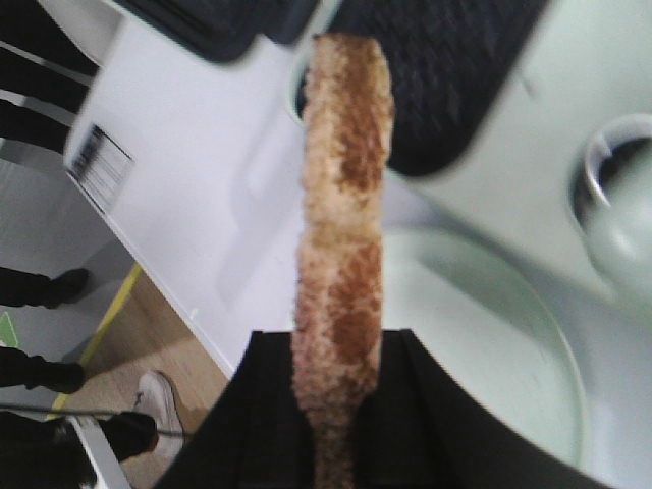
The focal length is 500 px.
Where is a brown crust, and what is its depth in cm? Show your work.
Position in the image: (349, 109)
Opposite edges: (298, 259), (380, 263)
Size in pixels = sqrt((380 - 298)**2 + (263 - 259)**2) = 82 px
Actual size ~ 1.3 cm
Distance = focal length * actual size / size in pixels = 500 * 1.3 / 82 = 7.9 cm
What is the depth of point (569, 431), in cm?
23.8
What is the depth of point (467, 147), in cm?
25.1
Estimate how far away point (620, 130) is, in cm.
21.0
